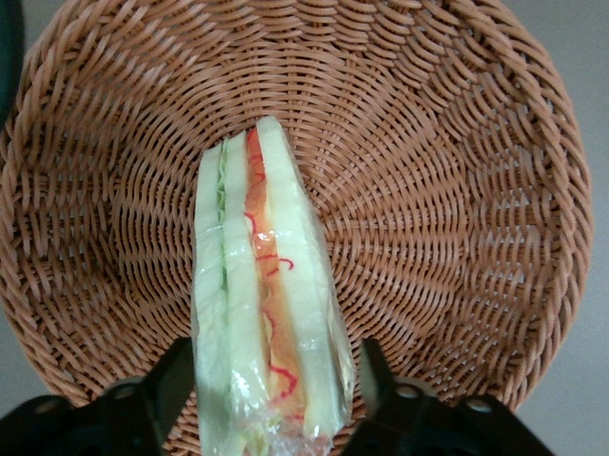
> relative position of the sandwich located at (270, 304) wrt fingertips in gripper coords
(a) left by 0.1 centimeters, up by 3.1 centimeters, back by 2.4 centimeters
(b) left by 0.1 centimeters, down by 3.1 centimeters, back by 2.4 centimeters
a
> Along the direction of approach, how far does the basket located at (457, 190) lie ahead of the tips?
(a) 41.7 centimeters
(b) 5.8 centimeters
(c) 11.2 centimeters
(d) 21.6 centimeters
b
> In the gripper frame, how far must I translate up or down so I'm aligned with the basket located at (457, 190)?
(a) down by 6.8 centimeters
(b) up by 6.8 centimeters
b
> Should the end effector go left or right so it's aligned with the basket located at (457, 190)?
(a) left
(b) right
b
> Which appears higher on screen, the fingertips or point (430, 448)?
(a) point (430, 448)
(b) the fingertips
b
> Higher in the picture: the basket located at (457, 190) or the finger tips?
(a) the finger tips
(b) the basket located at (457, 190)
b
